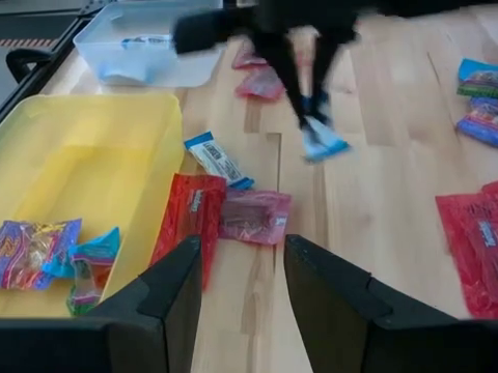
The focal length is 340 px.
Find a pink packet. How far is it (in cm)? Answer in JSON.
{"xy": [254, 216], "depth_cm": 29.8}
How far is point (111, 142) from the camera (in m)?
0.391
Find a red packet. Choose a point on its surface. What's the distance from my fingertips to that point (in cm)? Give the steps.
Where the fingertips would meet: pixel (244, 248), depth ≈ 11.0 cm
Red packet: pixel (194, 211), depth ≈ 30.3 cm
Ahead = object depth - fingertip depth = 30.3 - 11.0 = 19.3 cm
Right of the fingertips ≈ -2.7 cm
Down from the fingertips ≈ 0.1 cm
Straight-line distance = √(ahead² + right² + down²) = √(19.3² + (-2.7)² + 0.1²) = 19.5 cm
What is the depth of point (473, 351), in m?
0.038
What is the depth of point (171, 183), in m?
0.327
